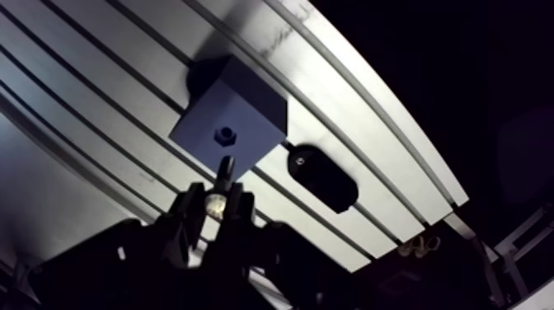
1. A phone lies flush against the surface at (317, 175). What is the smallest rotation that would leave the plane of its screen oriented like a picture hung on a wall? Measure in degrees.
~63°.
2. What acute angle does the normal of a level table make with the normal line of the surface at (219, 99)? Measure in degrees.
~1°.
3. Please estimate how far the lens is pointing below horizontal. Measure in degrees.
~56°.
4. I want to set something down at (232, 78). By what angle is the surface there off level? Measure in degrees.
~90°.
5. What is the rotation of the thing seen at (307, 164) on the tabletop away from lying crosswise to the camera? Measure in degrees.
~42°.
